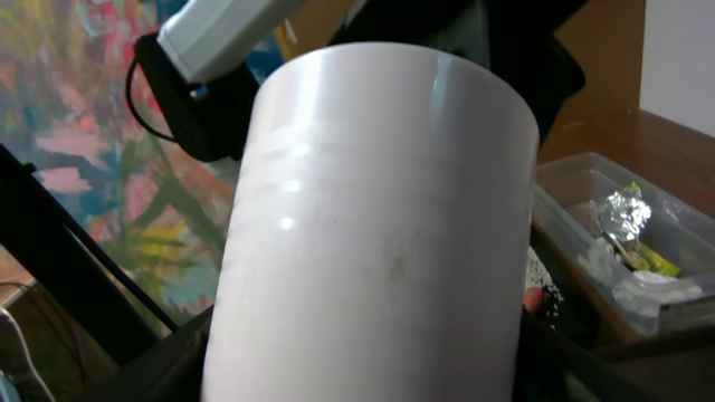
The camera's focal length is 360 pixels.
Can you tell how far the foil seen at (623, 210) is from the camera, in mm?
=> 536
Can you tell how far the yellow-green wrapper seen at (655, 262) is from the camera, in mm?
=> 507
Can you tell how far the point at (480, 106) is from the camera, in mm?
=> 64
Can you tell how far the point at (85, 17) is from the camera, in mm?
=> 875
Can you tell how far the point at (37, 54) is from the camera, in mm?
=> 918
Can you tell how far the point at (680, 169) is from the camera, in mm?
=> 679
